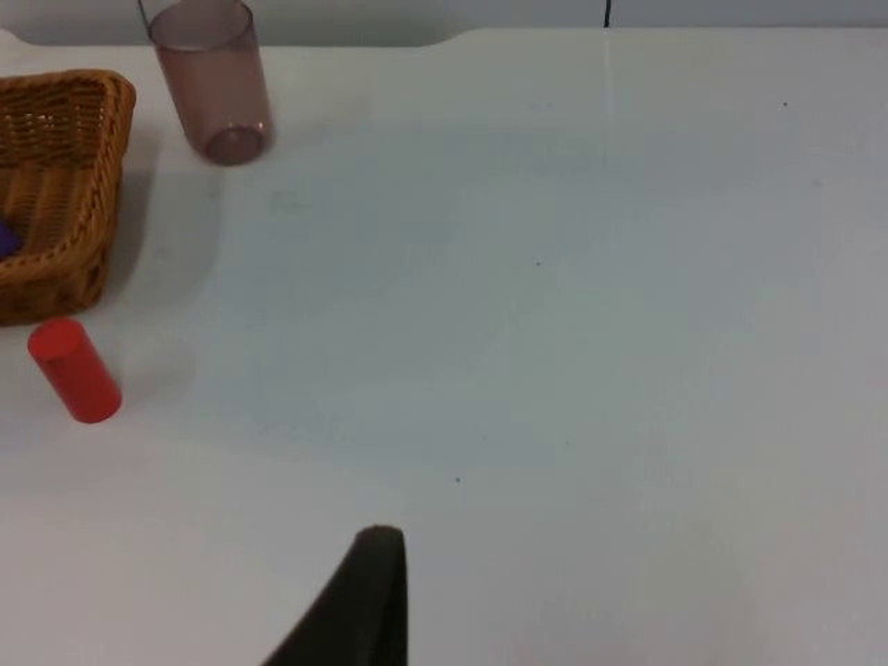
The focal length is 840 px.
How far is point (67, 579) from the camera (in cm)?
39.8
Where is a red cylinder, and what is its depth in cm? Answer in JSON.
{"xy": [77, 369], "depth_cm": 43.0}
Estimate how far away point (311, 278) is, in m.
0.533
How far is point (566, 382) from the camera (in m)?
0.472
